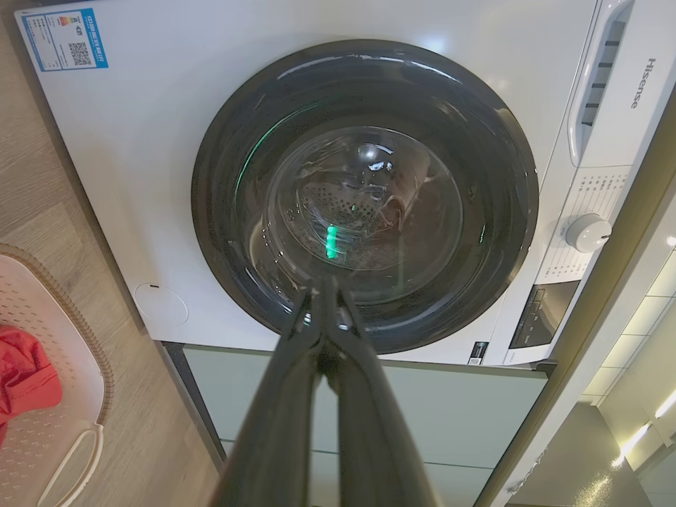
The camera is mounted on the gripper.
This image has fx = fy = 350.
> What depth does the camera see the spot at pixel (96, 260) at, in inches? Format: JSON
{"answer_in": 23.8}
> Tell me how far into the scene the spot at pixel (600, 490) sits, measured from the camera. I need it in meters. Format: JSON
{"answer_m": 1.312}
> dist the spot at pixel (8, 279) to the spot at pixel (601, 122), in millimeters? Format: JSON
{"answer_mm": 697}
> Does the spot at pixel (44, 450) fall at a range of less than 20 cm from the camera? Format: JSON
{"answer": false}
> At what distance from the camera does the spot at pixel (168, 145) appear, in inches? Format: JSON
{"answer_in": 18.6}
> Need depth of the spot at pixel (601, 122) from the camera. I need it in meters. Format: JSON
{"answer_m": 0.409}
